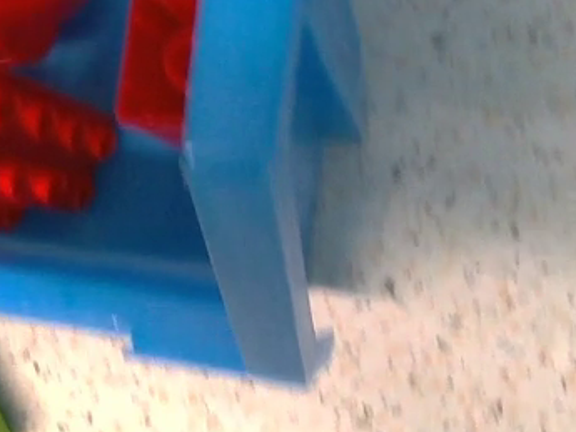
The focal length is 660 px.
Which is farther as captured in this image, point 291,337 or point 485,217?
point 485,217

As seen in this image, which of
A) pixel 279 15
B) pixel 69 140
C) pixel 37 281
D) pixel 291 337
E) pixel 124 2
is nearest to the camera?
pixel 279 15

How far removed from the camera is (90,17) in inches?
7.96

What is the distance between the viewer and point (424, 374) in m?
0.178

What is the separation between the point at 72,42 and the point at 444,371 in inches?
5.81

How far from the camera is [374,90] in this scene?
187 mm

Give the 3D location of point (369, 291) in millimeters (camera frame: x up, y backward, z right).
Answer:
(-21, -183, 22)

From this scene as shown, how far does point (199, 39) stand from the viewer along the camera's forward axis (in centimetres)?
7.8

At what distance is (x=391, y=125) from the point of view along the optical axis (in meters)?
0.185

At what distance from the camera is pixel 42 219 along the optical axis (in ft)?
0.635

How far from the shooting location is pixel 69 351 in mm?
199

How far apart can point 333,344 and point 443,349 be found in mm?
29

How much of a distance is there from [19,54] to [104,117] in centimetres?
2.9

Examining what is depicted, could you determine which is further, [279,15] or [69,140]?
[69,140]

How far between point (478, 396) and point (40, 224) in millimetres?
134

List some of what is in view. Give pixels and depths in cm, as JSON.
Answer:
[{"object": "tray", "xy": [252, 187], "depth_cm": 7.9}]

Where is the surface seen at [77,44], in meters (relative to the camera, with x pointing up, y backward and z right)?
(0.054, -0.202, -0.066)

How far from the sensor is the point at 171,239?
0.626ft
